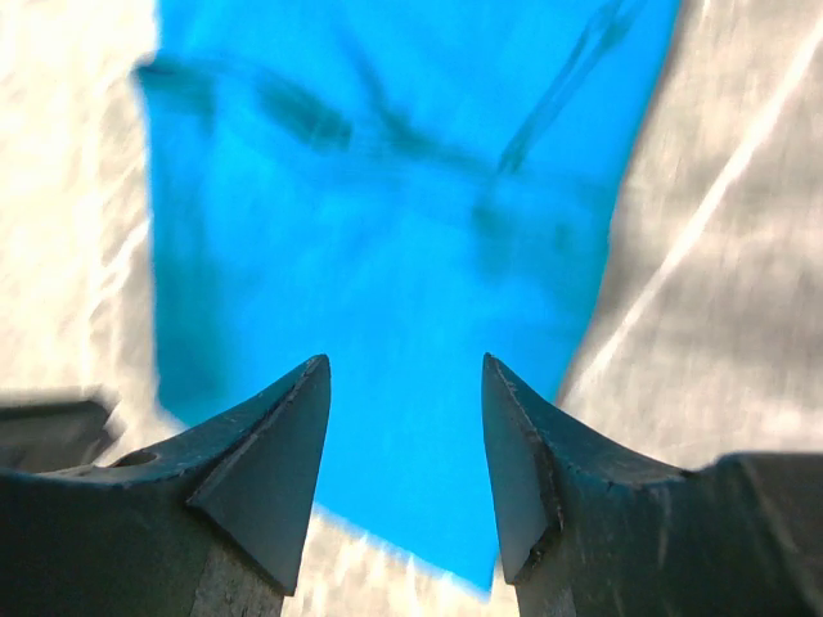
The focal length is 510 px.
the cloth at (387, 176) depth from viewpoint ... 208 mm
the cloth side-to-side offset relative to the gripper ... left by 9 mm
